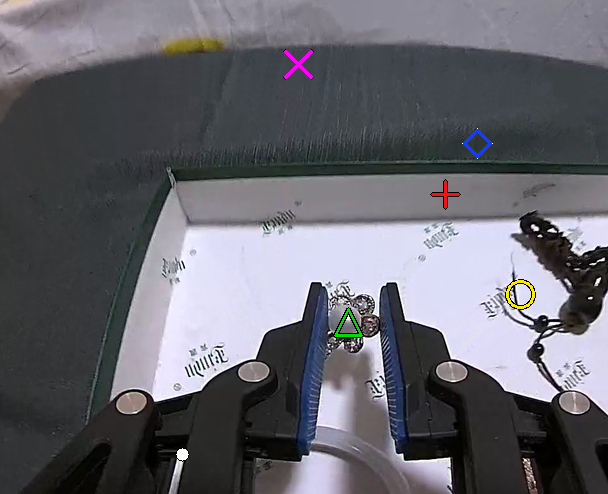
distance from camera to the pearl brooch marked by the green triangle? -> It's 0.12 m away.
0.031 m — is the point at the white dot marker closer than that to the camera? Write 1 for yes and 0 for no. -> 0
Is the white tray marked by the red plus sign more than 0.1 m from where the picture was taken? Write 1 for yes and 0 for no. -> 1
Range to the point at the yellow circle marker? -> The point at the yellow circle marker sits about 0.16 m away.
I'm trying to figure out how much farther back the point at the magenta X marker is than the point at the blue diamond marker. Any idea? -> 0.08 m behind.
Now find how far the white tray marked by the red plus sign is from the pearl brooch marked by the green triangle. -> It comes to 0.09 m.
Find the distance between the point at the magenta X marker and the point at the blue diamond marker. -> Roughly 0.17 m in a straight line.
